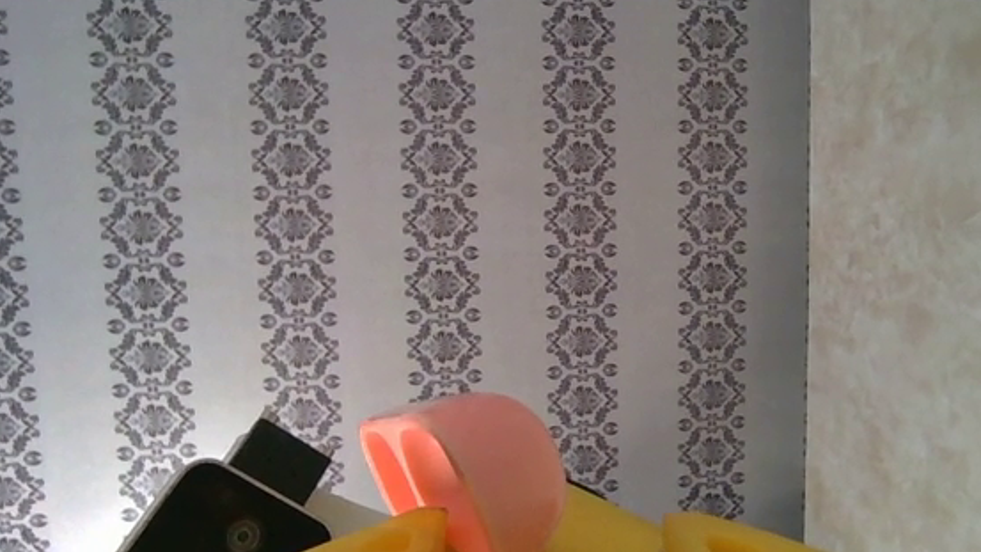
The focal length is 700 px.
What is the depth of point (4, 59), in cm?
60.7
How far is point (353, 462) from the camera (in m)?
0.677
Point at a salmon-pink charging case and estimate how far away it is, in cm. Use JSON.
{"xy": [474, 457], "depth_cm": 9.0}
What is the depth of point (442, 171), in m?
0.665
